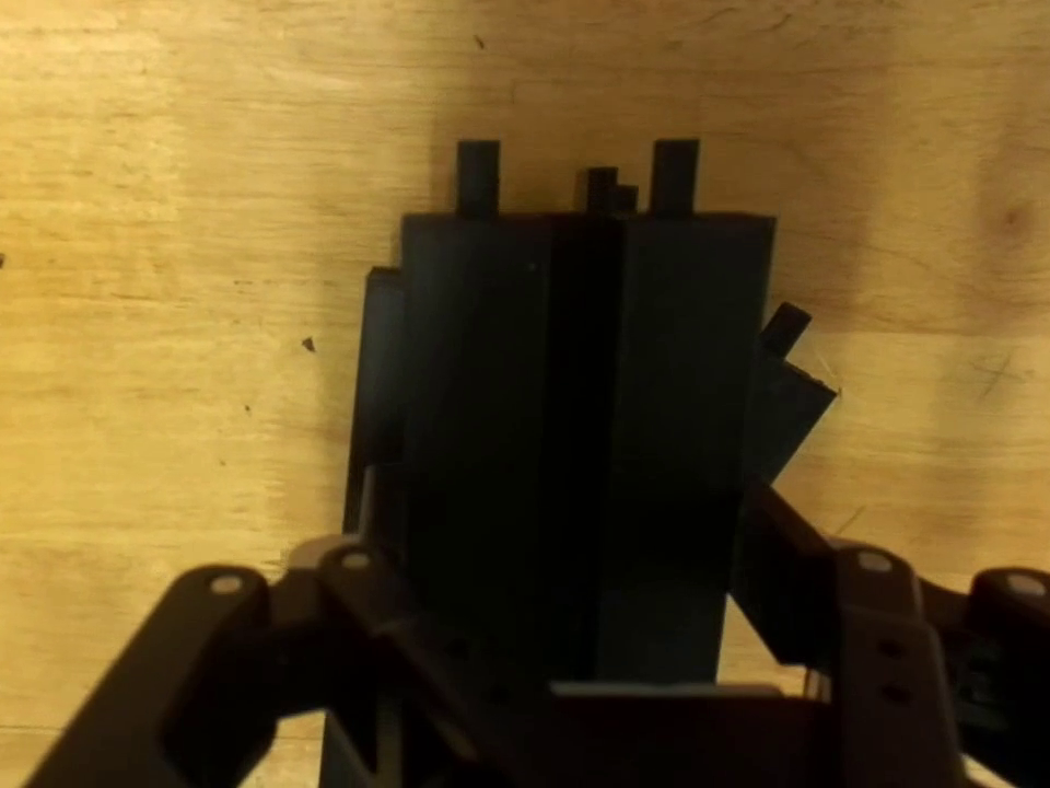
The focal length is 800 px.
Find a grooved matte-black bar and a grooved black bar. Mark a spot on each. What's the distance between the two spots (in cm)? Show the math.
Grooved matte-black bar: at (696, 277), depth ≈ 14.0 cm
Grooved black bar: at (671, 184), depth ≈ 14.6 cm
Offset across the image ≈ 1.8 cm
Depth offset = 14.6 − 14.0 = 0.6 cm
Total distance = √(offset across the image² + depth offset²) = √(1.8² + 0.6²) = 1.9 cm
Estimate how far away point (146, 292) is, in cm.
23.5
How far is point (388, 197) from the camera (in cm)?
22.4
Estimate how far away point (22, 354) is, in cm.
24.2
